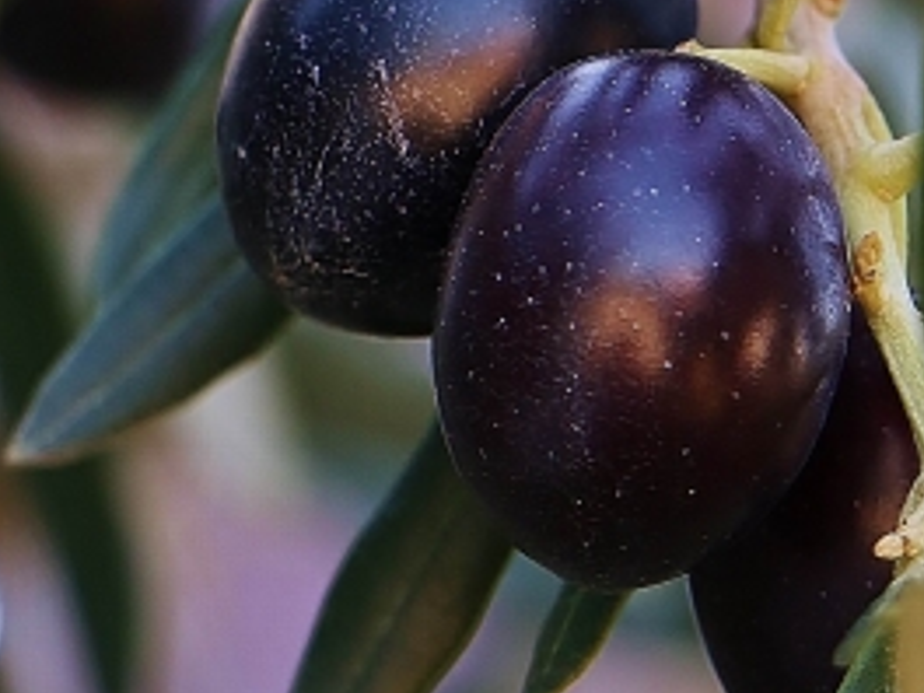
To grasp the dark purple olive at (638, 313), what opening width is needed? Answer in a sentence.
The dark purple olive at (638, 313) is approximately 1.6 cm in width.
